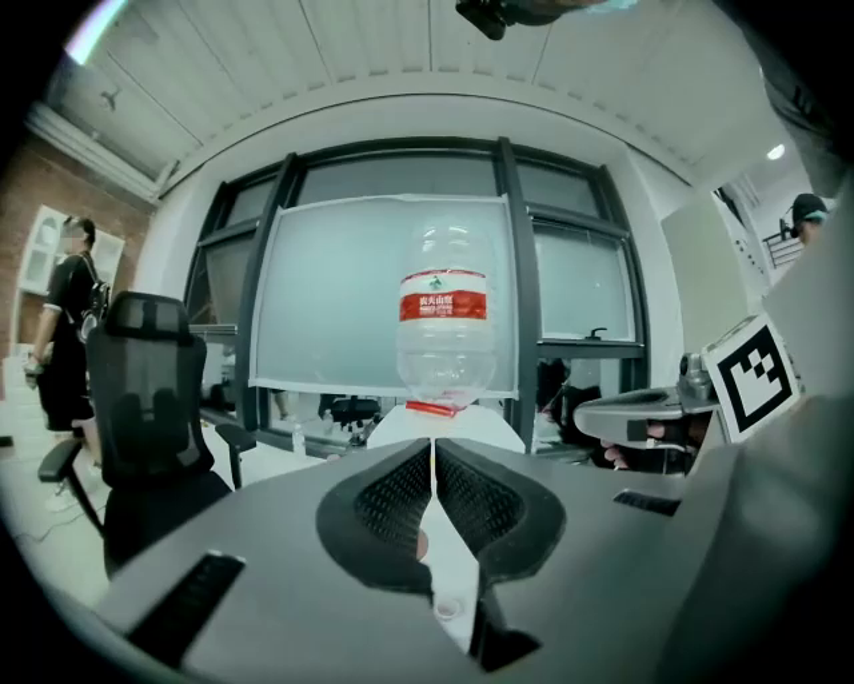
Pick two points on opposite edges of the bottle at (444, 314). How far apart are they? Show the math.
Real size ≈ 18.5 cm
Endpoints: (399, 316), (489, 313)
Size in pixels = √((489 - 399)² + (316 - 313)²) = 90 px
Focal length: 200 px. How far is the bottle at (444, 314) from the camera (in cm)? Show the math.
Depth = focal length · real size / size in pixels = 200 · 18.5 / 90 = 41.1 cm
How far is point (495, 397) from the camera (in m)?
1.018
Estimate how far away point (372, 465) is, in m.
0.077
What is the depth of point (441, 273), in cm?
38.5
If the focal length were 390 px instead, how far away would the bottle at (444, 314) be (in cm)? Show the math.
Depth = focal length · real size / size in pixels = 390 · 18.5 / 90 = 80.2 cm
